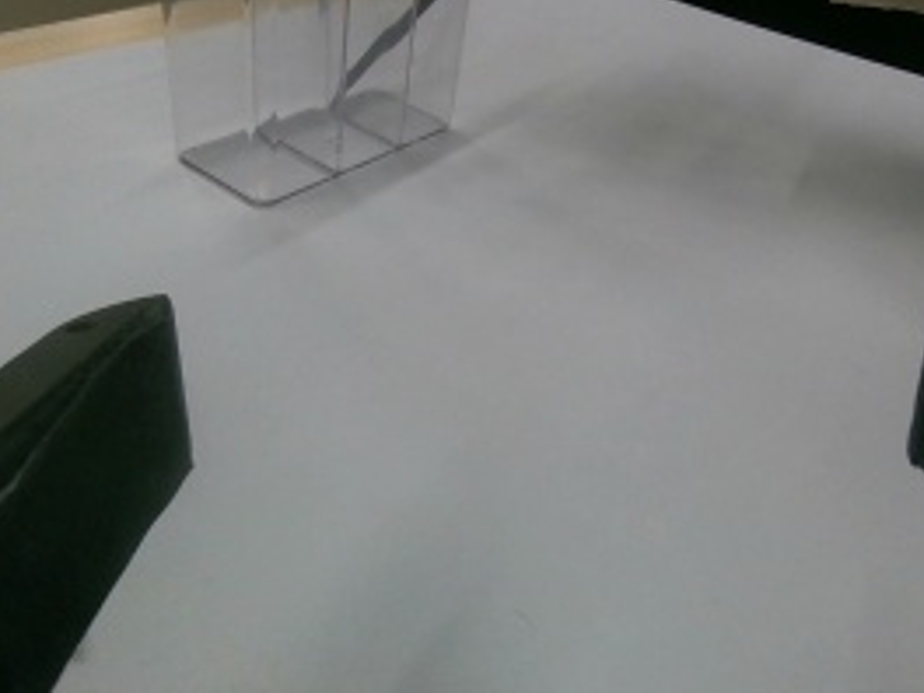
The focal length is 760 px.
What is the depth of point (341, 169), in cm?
33.7
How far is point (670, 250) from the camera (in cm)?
32.7
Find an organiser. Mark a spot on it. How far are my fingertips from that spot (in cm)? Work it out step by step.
Where the fingertips would meet: at (538, 323), depth ≈ 11.4 cm
Organiser: at (316, 1), depth ≈ 27.8 cm
Forward = object depth − fingertip depth = 27.8 − 11.4 = 16.4 cm
Right of the fingertips ≈ -6.7 cm
Down from the fingertips ≈ -10.7 cm
Distance = √(forward² + right² + down²) = √(16.4² + (-6.7)² + (-10.7)²) = 20.7 cm
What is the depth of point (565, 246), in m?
0.317
